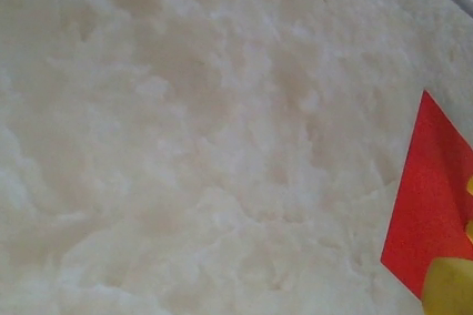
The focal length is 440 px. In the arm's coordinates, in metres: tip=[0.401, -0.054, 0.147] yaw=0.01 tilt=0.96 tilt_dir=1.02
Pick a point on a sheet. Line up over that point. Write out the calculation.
Sheet: at (433, 203)
Where the gripper would land: (26, 265)
Gap right in the picture ≈ 0.357 m
Gap up in the picture ≈ 0.055 m
Picture right, in the arm's axes = (cos(yaw), sin(yaw)) = (cos(0.01), sin(0.01)) = (1.000, 0.010)
Picture up, in the arm's axes = (-sin(yaw), cos(yaw)) = (-0.010, 1.000)
Move = gap right * picture right + gap up * picture up = 0.357 * (1.000, 0.010) + 0.055 * (-0.010, 1.000) = (0.356, 0.059) m
New position = tip + move = (0.401, -0.054) + (0.356, 0.059) = (0.757, 0.005) m
Length of the move = sqrt(0.356^2 + 0.059^2) = 0.361 m
Lined up already (within 0.02 m)? 0.361 >= 0.02, so no
